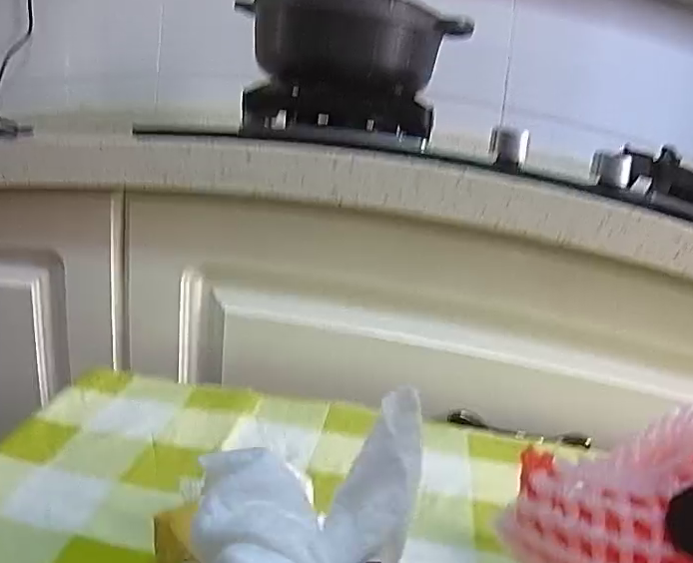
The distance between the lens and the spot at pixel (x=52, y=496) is 12.7 inches.
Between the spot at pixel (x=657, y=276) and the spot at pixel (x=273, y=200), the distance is 12.2 inches.
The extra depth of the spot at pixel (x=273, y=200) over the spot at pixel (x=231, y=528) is 14.6 inches.
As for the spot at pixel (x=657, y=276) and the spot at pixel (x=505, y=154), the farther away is the spot at pixel (x=505, y=154).
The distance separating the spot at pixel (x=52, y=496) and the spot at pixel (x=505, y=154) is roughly 18.0 inches.
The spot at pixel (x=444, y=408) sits 20.1 inches from the camera.
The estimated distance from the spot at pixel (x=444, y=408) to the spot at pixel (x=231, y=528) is 16.2 inches.
